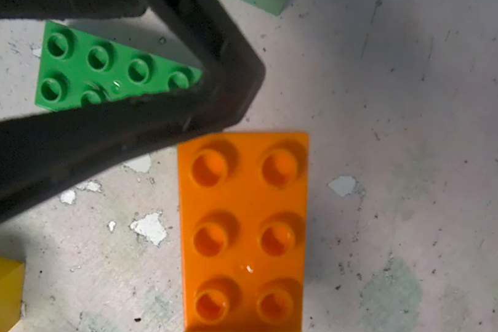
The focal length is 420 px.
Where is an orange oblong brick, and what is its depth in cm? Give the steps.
Position in the image: (244, 172)
Endpoints: (243, 133), (243, 330)
Apparent size = 330 − 133 = 197 px
Actual size ≈ 4.7 cm
Distance from the camera = focal length × actual size / apparent size = 420 × 4.7 / 197 = 10.0 cm
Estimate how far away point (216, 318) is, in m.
0.106
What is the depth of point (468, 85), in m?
0.188
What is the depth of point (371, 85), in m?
0.188
